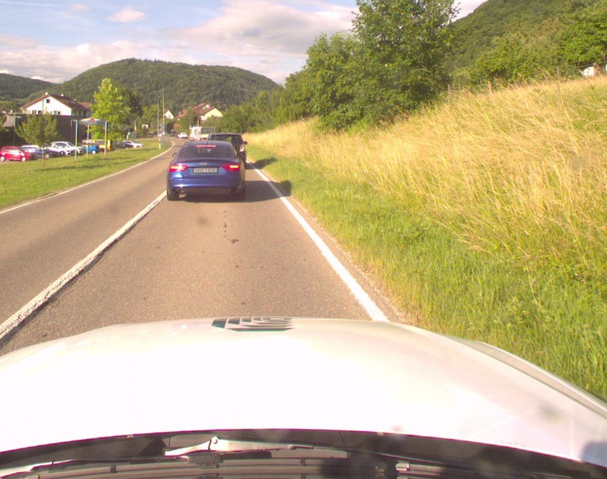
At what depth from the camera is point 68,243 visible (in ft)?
21.8

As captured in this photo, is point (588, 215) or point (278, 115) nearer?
point (588, 215)

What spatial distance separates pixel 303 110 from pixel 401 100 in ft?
126

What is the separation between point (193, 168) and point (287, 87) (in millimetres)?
50490

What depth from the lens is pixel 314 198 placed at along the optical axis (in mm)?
10684

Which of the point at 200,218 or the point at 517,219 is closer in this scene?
the point at 517,219

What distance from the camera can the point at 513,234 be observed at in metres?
6.20

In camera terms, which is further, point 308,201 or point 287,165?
point 287,165

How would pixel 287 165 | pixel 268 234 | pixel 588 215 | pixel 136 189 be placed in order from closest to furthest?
pixel 588 215 < pixel 268 234 < pixel 136 189 < pixel 287 165

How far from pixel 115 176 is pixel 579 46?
2695 centimetres

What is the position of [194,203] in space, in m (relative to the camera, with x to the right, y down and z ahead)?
(-2.40, -0.75, 10.57)

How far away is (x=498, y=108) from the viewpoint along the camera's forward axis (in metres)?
14.7

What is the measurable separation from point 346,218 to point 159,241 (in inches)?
122

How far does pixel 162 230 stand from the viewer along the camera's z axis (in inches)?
304

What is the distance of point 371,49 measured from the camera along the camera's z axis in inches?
792

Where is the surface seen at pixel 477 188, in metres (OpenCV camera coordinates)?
(2.75, -0.84, 8.25)

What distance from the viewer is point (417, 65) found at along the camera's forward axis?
21.0 m

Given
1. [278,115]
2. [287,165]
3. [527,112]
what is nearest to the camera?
[527,112]

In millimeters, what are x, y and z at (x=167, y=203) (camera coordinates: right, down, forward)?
(-3051, -768, 10683)

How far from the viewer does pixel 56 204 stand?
405 inches

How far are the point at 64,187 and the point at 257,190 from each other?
5959mm

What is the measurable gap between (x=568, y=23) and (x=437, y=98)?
16670mm

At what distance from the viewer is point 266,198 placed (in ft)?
38.4
